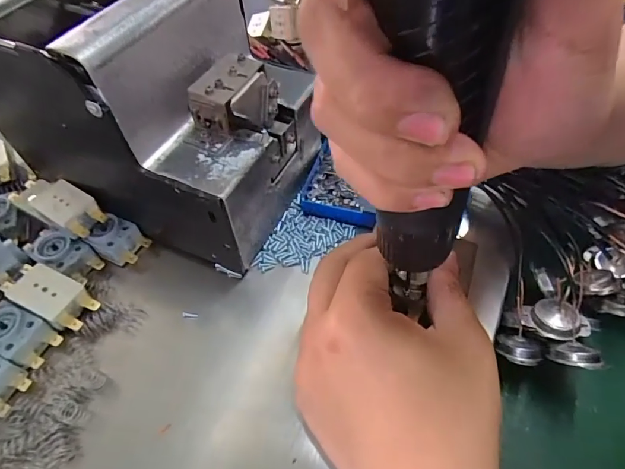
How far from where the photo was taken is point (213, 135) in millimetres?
239

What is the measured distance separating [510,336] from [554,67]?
0.605 feet

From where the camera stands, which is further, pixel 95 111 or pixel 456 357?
pixel 95 111

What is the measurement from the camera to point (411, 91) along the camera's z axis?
97 mm

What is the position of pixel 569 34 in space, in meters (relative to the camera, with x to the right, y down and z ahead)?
(0.063, -0.049, 0.100)

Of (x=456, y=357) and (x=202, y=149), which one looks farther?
(x=202, y=149)

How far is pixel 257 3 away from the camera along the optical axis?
0.682 meters

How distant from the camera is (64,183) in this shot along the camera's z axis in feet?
0.914

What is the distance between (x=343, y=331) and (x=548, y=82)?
0.371 ft

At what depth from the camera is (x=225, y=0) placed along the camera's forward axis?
0.245m

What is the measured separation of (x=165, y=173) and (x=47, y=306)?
4.39 inches

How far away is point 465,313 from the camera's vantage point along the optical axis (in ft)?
0.655

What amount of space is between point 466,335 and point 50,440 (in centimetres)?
21.7

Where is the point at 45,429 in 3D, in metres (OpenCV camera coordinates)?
(-0.140, 0.102, 0.215)

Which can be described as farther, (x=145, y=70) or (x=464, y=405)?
(x=145, y=70)

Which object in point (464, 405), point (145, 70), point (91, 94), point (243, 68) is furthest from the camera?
point (243, 68)

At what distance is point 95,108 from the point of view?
195mm

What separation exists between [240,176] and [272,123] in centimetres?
5.1

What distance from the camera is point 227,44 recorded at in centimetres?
25.9

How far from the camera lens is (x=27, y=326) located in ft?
0.792

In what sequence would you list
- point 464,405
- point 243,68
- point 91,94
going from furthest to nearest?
1. point 243,68
2. point 91,94
3. point 464,405

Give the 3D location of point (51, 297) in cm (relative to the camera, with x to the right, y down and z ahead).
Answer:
(-15.9, 3.8, 24.8)
